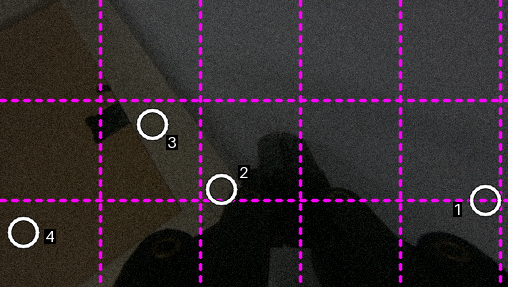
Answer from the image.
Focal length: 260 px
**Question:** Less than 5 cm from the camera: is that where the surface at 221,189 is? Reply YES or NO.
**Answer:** NO

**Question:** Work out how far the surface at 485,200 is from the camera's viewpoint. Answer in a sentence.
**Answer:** The camera is separated from the surface at 485,200 by 10.5 cm.

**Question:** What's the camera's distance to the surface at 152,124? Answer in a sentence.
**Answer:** Seen from the camera, the surface at 152,124 lies at a depth of 12.9 cm.

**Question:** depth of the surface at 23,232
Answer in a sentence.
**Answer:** The distance between the camera and the surface at 23,232 comes out to 11.4 cm.

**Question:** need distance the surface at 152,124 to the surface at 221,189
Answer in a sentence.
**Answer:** The straight-line distance between the surface at 152,124 and the surface at 221,189 is 5.4 cm.

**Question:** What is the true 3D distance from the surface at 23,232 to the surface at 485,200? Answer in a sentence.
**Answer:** The straight-line distance between the surface at 23,232 and the surface at 485,200 is 19.6 cm.

